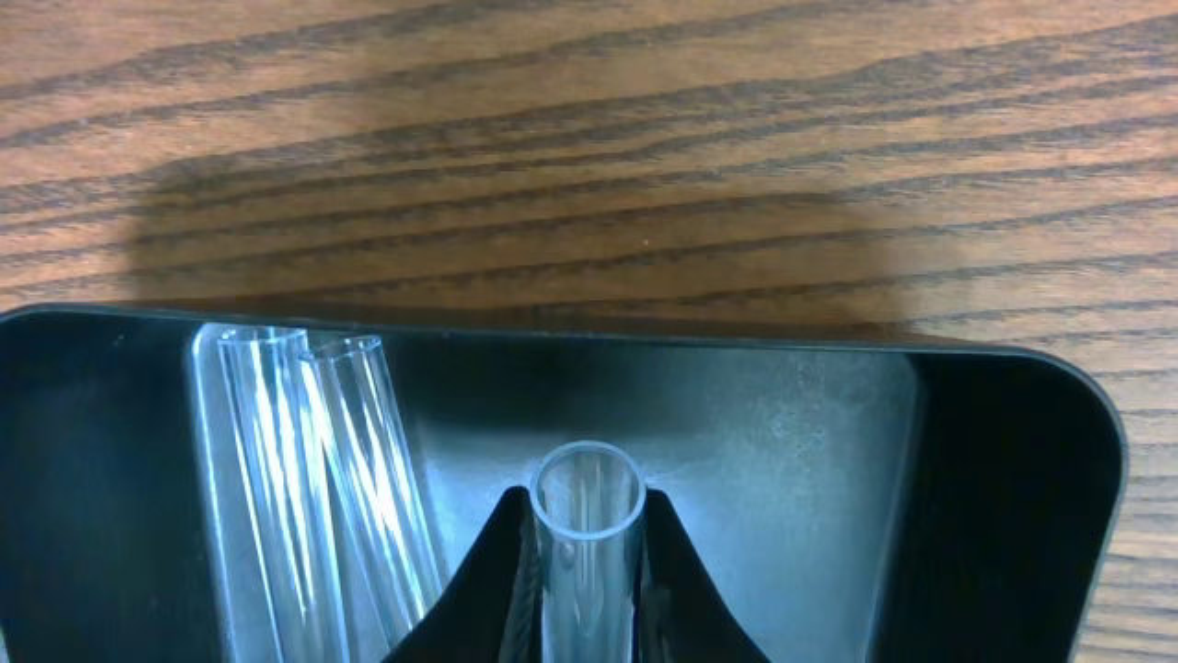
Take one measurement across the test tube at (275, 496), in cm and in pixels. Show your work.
Physical span: about 2.0 cm
Endpoints: (246, 501), (328, 489)
Span in pixels = sqrt((328 - 246)^2 + (501 - 489)^2) = 83 px
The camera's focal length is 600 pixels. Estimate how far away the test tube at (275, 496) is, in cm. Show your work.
Distance from the camera = focal length * physical span / span in pixels = 600 * 2.0 / 83 = 14.5 cm
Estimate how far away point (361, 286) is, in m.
0.132
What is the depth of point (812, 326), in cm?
13.2
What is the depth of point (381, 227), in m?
0.129
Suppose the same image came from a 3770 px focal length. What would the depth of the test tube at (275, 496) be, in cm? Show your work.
Distance from the camera = focal length * physical span / span in pixels = 3770 * 2.0 / 83 = 90.8 cm
